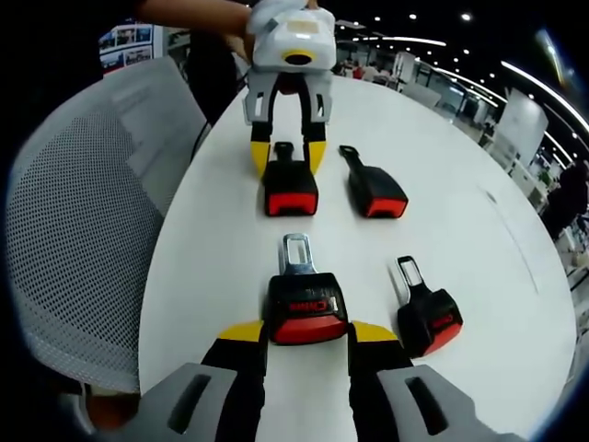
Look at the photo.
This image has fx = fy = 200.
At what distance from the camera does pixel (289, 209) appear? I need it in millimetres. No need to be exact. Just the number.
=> 186
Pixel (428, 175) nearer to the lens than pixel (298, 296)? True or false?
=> false
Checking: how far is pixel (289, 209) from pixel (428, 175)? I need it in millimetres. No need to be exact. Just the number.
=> 280
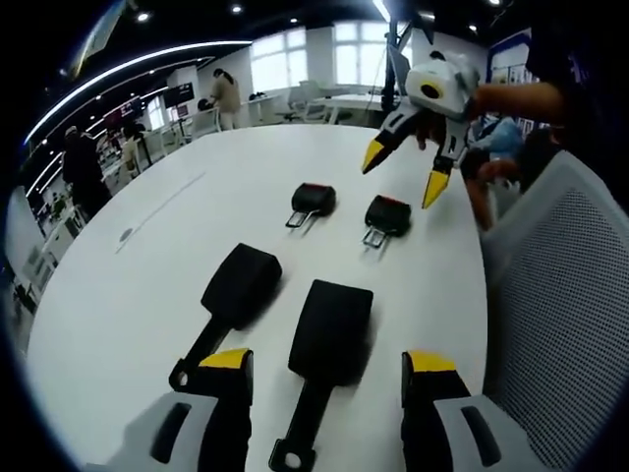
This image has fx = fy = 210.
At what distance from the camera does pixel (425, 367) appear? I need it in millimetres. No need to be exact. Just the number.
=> 83
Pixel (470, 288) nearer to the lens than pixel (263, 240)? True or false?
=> true
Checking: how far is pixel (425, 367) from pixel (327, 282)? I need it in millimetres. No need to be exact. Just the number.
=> 99
